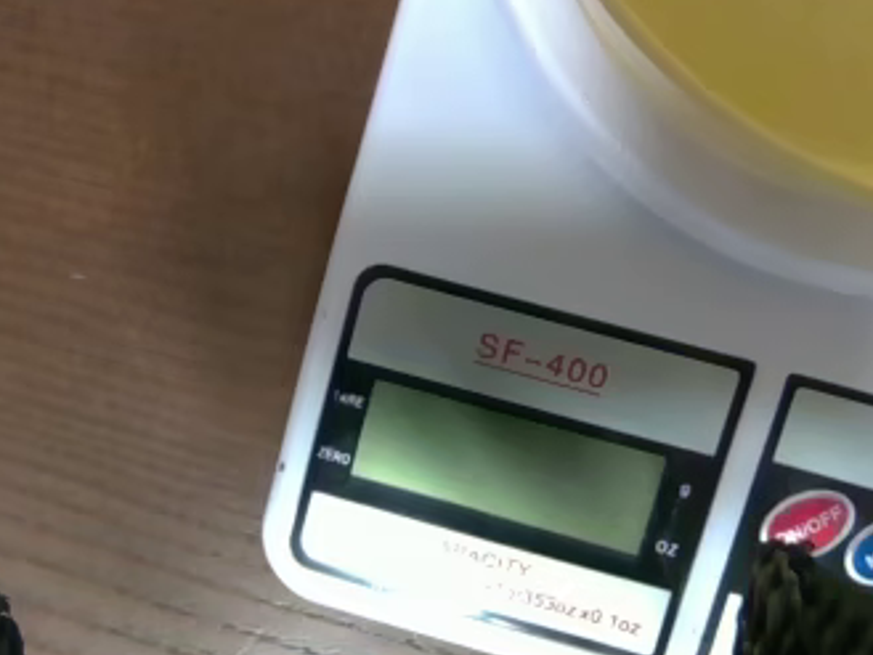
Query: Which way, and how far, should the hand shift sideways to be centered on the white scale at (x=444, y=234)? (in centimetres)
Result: right by 1.3 centimetres
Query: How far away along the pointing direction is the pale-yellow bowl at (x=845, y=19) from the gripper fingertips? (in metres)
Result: 0.065 metres
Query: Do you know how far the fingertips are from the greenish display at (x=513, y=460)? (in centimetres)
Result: 6.0 centimetres
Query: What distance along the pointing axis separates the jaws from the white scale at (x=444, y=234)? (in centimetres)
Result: 6.8 centimetres
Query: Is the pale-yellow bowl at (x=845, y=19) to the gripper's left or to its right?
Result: right
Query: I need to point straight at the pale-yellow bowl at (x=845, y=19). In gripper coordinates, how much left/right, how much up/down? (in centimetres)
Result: right by 7.2 centimetres and up by 5.5 centimetres
